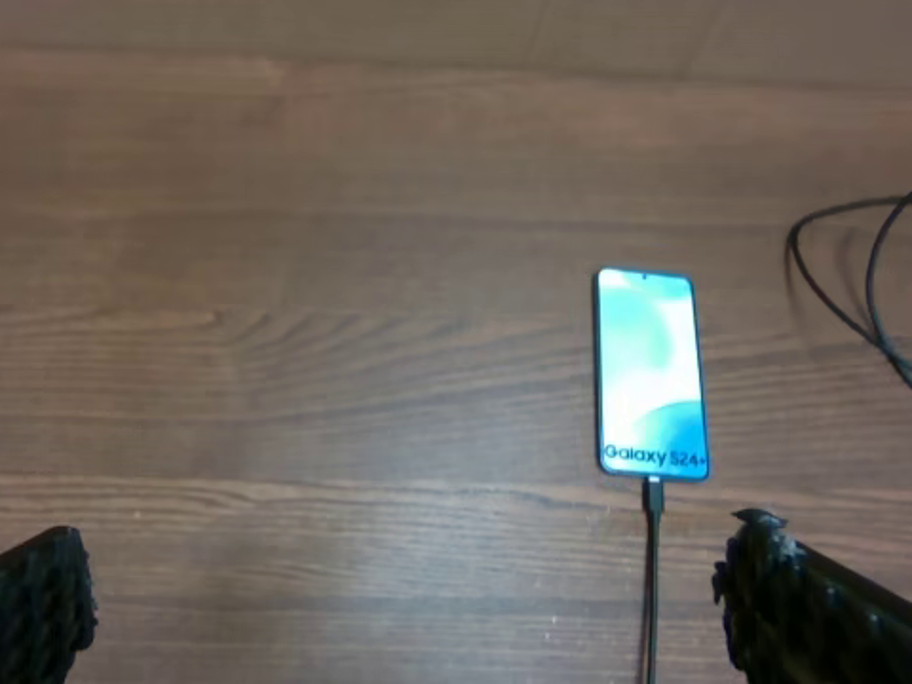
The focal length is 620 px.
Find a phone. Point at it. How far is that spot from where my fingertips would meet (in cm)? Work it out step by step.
Where the fingertips would meet: at (383, 561), depth ~ 9.5 cm
Phone: at (646, 335), depth ~ 45.5 cm
Ahead = object depth - fingertip depth = 45.5 - 9.5 = 36.0 cm
Right of the fingertips ~ 19.1 cm
Down from the fingertips ~ -4.0 cm
Distance = sqrt(ahead**2 + right**2 + down**2) = sqrt(36.0**2 + 19.1**2 + (-4.0)**2) = 40.9 cm
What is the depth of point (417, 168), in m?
0.512
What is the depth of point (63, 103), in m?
0.520
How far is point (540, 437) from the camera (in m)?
0.431
